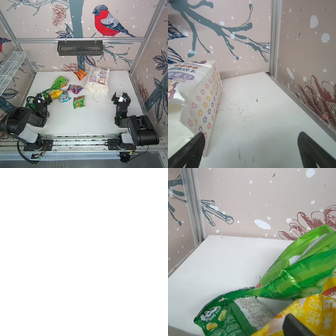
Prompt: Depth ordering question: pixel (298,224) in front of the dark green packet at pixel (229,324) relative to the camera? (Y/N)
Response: N

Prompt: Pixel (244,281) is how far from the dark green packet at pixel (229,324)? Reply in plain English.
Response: ~14.4cm

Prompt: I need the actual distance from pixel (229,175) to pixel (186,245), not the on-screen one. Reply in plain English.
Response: About 29.9cm.

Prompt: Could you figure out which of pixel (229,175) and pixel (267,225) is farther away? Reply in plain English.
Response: That's pixel (267,225).

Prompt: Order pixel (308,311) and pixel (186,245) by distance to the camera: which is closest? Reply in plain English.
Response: That's pixel (308,311).

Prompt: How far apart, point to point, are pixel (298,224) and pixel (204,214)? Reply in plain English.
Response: Around 36.3cm.

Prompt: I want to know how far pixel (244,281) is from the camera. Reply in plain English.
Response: Looks like 31.7cm.

